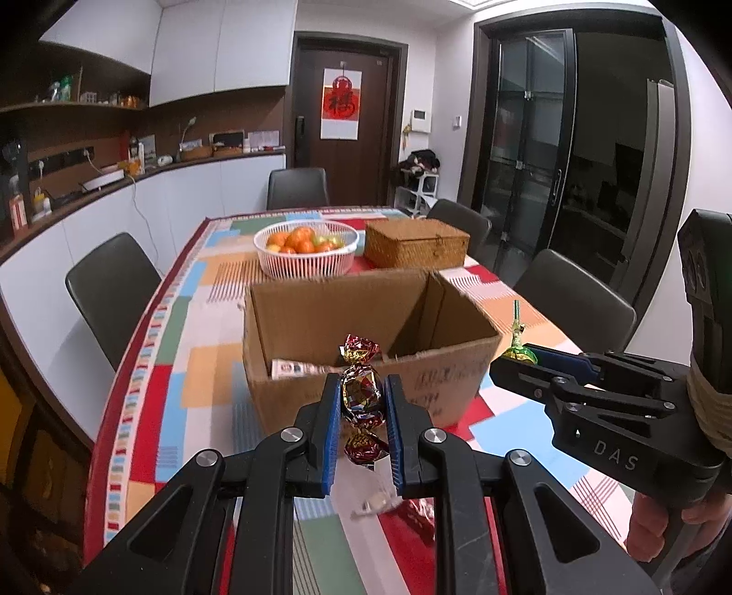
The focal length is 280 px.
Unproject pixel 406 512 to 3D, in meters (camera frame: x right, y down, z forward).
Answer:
(0.044, 0.204, 0.231)

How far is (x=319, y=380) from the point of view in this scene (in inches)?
7.89

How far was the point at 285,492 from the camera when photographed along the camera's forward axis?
0.200 ft

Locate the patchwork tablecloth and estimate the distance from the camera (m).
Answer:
(201, 365), 0.383 m

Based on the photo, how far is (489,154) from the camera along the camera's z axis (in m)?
1.642

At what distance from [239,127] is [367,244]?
5.971 feet

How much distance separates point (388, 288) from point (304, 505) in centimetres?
27.3

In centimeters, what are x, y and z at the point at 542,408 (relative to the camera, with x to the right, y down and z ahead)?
(27.7, 14.9, 35.0)

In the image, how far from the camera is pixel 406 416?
0.091 m

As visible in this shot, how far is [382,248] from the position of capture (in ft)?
2.195

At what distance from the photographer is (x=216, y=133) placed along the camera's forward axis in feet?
5.321

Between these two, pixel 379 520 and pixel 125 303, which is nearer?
pixel 379 520

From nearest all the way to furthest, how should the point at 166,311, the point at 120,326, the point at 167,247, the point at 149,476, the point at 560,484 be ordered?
the point at 560,484
the point at 149,476
the point at 166,311
the point at 120,326
the point at 167,247

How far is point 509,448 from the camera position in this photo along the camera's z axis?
298 millimetres

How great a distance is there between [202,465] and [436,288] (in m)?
0.333

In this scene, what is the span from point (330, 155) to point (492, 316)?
7.301 ft

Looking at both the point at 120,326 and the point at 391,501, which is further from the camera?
the point at 120,326

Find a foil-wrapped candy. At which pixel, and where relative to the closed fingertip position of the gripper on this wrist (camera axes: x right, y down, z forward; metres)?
[361,395], offset (0.000, -0.001, -0.020)

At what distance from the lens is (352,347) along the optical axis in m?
0.133

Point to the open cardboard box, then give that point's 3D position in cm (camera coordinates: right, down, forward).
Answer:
[366,329], at (0.5, 2.4, 37.8)

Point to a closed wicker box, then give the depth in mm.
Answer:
(416, 242), 635 mm
